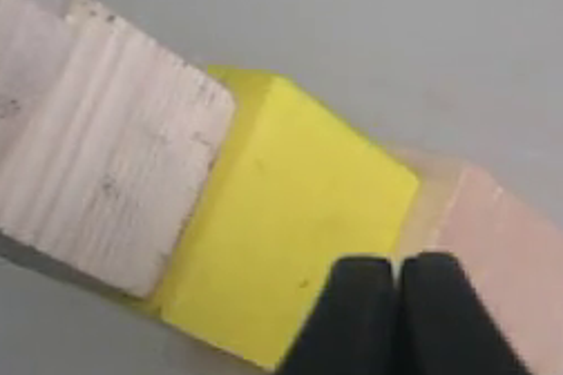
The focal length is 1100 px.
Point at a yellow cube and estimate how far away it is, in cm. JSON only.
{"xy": [304, 195], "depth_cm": 25.2}
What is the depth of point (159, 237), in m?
0.234
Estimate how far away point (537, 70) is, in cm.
39.3
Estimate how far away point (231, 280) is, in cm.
24.1
